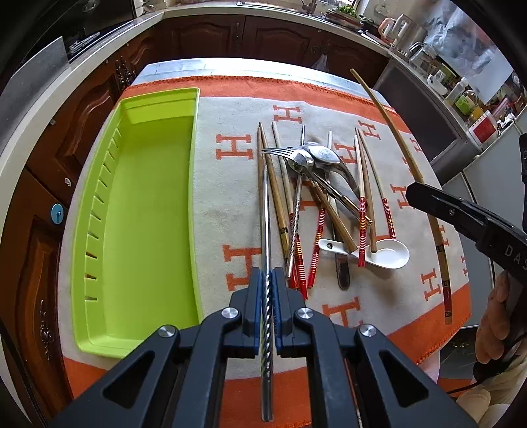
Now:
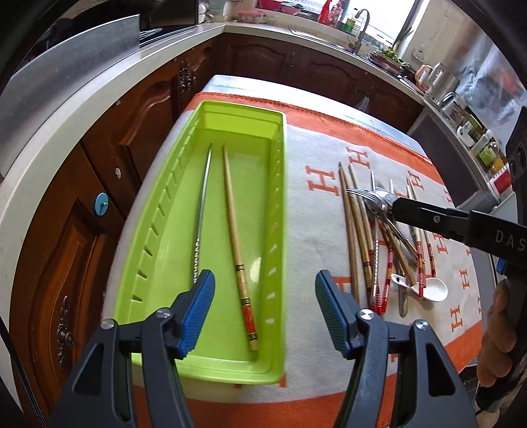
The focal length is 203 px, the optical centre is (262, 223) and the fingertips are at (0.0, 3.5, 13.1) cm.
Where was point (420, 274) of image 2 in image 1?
[361, 237]
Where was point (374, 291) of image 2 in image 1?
[293, 261]
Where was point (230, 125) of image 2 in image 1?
[153, 114]
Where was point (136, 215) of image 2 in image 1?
[71, 226]
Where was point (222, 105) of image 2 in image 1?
[140, 98]
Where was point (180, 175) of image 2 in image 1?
[110, 177]
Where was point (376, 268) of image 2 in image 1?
[295, 234]
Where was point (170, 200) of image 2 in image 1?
[104, 202]
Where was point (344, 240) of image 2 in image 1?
[255, 207]
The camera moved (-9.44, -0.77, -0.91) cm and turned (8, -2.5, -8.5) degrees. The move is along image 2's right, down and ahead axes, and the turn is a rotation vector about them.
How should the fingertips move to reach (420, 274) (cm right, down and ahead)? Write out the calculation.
In image 1: (361, 237)
Lens distortion: too large to triangulate
Depth ≈ 19.2 cm
Right of the camera ≈ 19.9 cm
Down from the camera ≈ 6.4 cm
Offset = (right, down, depth) − fingertips = (19.9, 6.4, 19.2) − (0.0, 3.5, 13.1) = (19.9, 2.9, 6.1) cm
Between the fingers? no
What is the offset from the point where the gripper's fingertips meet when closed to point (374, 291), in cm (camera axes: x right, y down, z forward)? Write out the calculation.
In image 1: (293, 261)
Lens distortion: too large to triangulate
Depth ≈ 18.8 cm
Right of the camera ≈ 12.3 cm
Down from the camera ≈ 7.4 cm
Offset = (right, down, depth) − fingertips = (12.3, 7.4, 18.8) − (0.0, 3.5, 13.1) = (12.3, 3.9, 5.7) cm
Between the fingers? no
